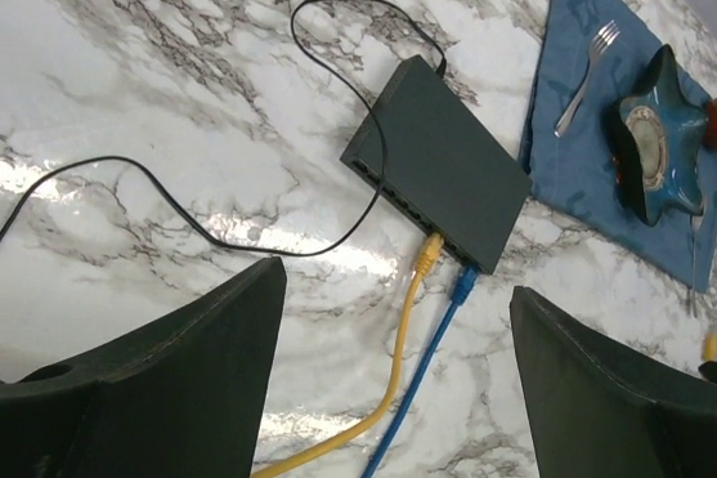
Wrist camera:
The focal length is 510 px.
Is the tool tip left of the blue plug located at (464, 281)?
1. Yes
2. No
1
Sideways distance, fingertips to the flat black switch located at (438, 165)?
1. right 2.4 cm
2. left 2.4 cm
1
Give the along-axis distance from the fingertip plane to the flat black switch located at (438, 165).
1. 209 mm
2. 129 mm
1
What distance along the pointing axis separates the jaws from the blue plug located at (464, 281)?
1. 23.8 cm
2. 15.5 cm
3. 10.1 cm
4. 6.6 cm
2
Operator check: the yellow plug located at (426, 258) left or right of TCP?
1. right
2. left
1
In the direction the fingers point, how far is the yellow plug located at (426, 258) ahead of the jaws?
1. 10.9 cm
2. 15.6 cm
2
